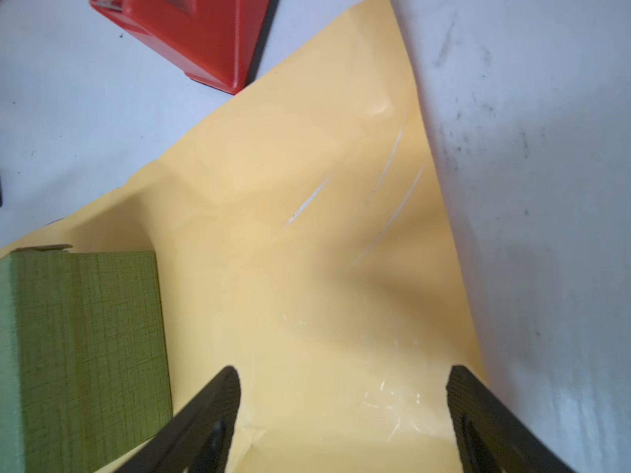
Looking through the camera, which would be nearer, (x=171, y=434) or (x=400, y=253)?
(x=171, y=434)

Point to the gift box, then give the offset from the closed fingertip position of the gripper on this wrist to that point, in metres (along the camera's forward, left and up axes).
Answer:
[58, 348], offset (0.072, 0.152, -0.010)

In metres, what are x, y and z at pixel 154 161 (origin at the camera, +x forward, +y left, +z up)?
(0.235, 0.132, 0.059)

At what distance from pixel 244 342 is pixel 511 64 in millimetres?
198

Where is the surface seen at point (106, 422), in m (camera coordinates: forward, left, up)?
(0.176, 0.123, -0.104)

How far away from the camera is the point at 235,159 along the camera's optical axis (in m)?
0.18

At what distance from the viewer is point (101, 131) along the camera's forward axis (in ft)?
0.94

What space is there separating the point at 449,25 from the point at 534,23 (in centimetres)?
3.3

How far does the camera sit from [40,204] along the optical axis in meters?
0.36

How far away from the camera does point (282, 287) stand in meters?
0.16

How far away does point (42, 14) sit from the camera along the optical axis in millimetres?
379

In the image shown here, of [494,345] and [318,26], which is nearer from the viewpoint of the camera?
[494,345]

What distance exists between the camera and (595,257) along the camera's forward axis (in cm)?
8.6

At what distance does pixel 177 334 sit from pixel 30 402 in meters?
0.07

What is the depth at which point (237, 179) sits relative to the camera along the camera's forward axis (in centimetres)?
18.2

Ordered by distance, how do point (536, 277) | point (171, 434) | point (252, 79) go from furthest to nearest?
point (252, 79) > point (536, 277) > point (171, 434)

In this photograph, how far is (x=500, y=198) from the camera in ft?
0.34

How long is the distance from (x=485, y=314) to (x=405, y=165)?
0.235 ft
